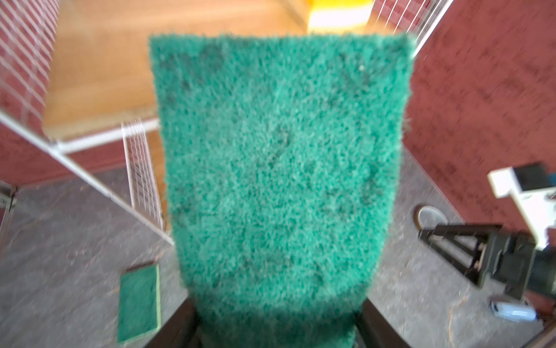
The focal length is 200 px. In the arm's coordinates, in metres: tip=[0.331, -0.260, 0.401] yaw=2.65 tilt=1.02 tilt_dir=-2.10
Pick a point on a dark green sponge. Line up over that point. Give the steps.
Dark green sponge: pixel (281, 114)
Where the gripper would land: (261, 299)
Gap right in the picture ≈ -0.003 m
Gap up in the picture ≈ 0.033 m
Picture right, in the arm's axes = (cos(yaw), sin(yaw)) = (cos(2.65), sin(2.65)) = (-0.882, 0.472)
Picture up, in the arm's axes = (-sin(yaw), cos(yaw)) = (-0.472, -0.882)
Move = gap right × picture right + gap up × picture up = -0.003 × (-0.882, 0.472) + 0.033 × (-0.472, -0.882) = (-0.013, -0.031) m
Goal = tip + move = (0.331, -0.260) + (-0.013, -0.031) = (0.318, -0.291) m
Distance to move = √((-0.013)² + (-0.031)²) = 0.034 m
Lined up to begin with (within 0.02 m)? 0.034 ≥ 0.02, so no
